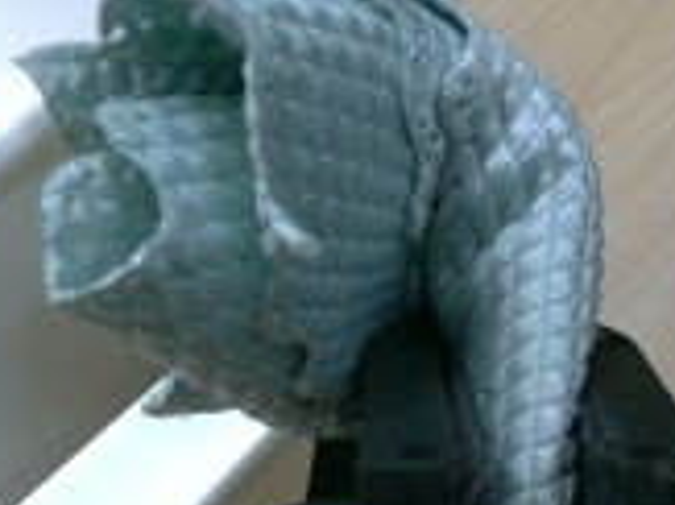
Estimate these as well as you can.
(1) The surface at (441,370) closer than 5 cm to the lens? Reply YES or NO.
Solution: NO
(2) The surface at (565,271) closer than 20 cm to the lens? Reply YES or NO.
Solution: YES
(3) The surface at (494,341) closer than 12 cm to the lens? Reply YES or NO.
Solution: YES
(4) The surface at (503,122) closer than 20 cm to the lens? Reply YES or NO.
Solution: YES
